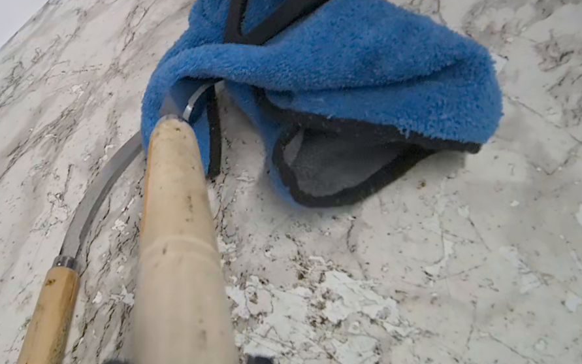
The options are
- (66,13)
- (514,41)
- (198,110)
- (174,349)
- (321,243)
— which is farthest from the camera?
(66,13)

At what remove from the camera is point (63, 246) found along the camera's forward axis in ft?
0.910

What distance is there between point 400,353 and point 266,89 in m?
0.131

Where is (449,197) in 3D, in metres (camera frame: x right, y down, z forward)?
(0.074, 0.005, 0.252)

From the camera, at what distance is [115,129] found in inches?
13.35

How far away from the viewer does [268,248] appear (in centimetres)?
25.2

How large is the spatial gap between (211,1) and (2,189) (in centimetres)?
23.2

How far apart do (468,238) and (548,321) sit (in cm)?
4.1

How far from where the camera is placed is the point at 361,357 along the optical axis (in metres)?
0.214

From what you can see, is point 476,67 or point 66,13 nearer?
point 476,67

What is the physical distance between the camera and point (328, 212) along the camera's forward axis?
259 mm

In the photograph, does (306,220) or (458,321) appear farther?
(306,220)

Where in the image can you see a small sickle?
(181,274)

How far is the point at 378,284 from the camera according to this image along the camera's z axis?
0.231 metres

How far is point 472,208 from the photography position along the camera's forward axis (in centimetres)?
24.7

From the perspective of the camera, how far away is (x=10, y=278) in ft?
0.885

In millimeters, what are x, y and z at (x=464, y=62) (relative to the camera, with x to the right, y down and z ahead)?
(73, -51, 220)

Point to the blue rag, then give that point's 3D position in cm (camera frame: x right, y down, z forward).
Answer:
(352, 71), at (2.7, -5.0, 22.1)

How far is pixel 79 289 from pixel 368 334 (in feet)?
0.527
